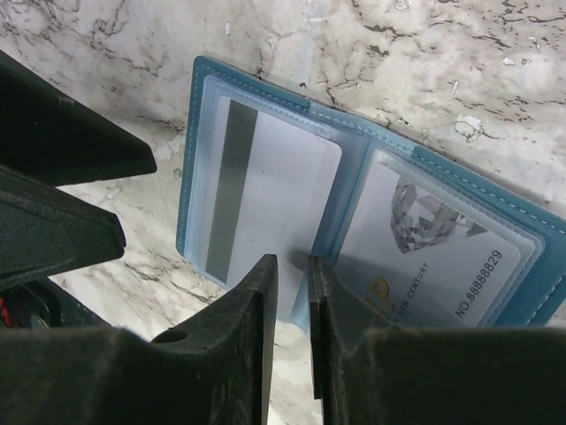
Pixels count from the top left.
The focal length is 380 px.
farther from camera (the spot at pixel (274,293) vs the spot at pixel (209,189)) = spot at pixel (209,189)
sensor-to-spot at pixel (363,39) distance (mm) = 127
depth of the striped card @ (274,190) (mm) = 149
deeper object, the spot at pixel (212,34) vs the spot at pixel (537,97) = spot at pixel (212,34)
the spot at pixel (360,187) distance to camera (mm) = 133
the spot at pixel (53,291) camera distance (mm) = 326
